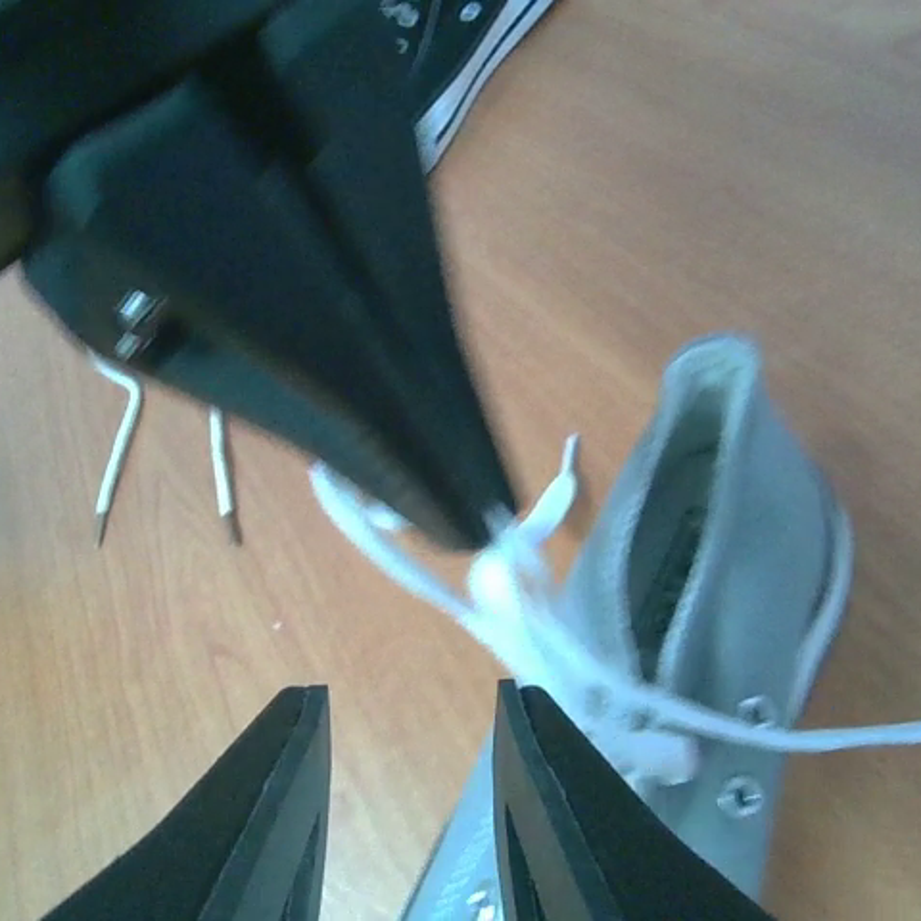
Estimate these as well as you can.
To grasp the black sneaker, the jaws have to slide right.
For the jaws to point directly at the black sneaker, the camera frame direction is up.
